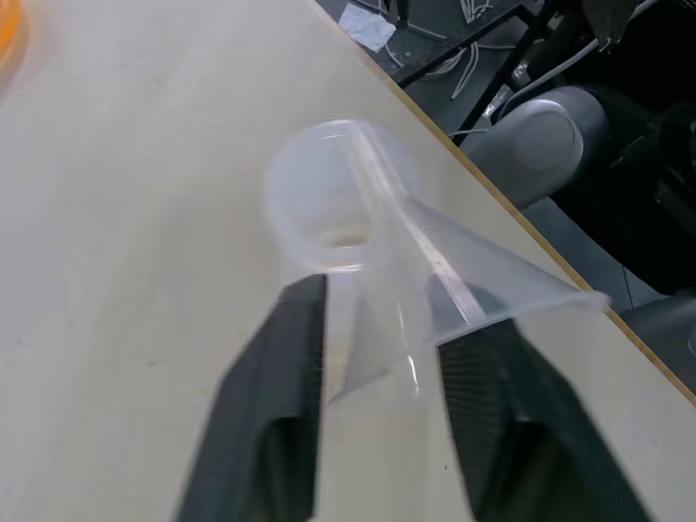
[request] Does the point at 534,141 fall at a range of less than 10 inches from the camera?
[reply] No
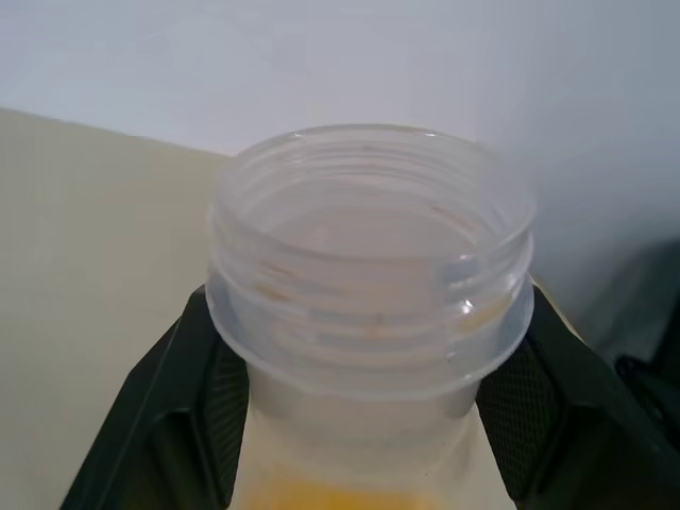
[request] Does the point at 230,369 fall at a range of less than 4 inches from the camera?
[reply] Yes
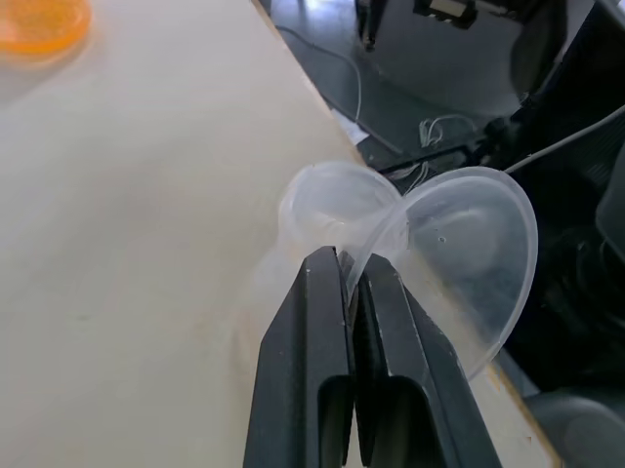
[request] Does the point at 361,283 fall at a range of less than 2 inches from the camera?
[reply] No
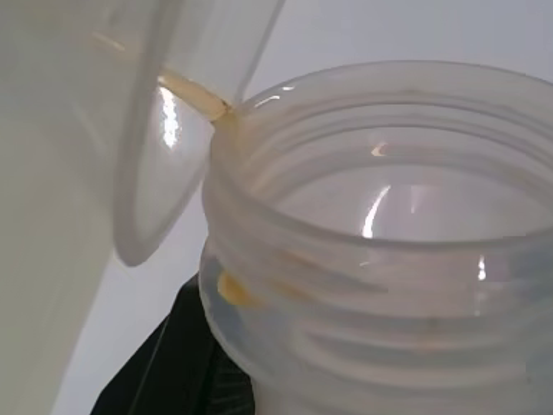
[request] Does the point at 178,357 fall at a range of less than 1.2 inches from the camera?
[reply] No
